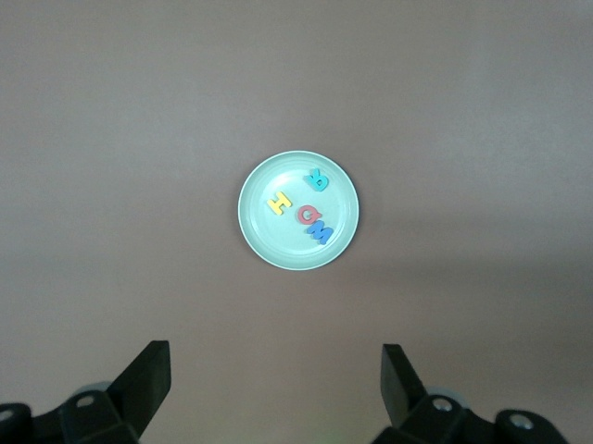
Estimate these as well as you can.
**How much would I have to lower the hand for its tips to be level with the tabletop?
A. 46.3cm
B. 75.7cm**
A

